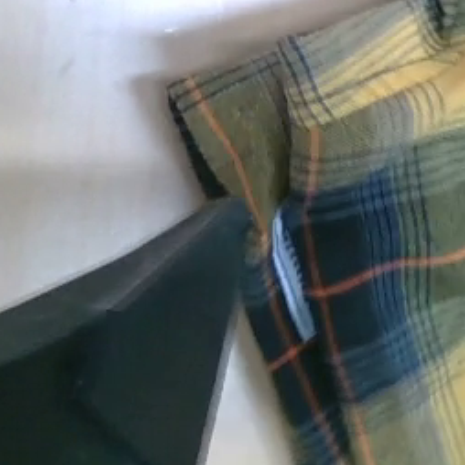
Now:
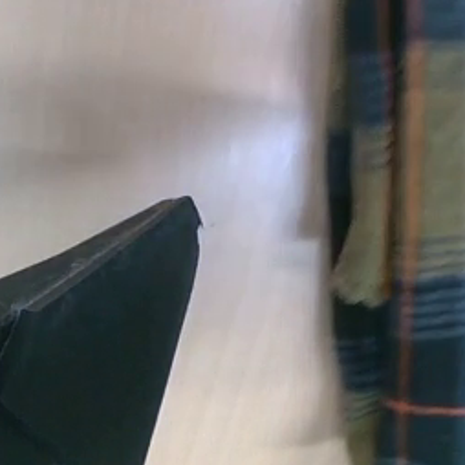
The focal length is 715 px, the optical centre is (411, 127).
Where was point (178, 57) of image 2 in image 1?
out of view
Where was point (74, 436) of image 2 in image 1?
on the gripper
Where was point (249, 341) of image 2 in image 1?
out of view
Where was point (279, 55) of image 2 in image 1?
hidden
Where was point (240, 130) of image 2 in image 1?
out of view
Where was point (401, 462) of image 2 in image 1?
out of view
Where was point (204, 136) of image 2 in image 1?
out of view
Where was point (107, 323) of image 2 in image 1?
on the gripper
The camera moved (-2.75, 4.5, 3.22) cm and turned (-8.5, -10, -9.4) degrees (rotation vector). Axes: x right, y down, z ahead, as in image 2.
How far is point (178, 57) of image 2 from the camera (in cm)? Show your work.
Match in image 1: out of view, so can't triangulate
Depth: about 16.3 cm
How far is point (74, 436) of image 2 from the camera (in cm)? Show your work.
Match in image 1: it moves with the camera, so can't triangulate
Depth: about 9.4 cm
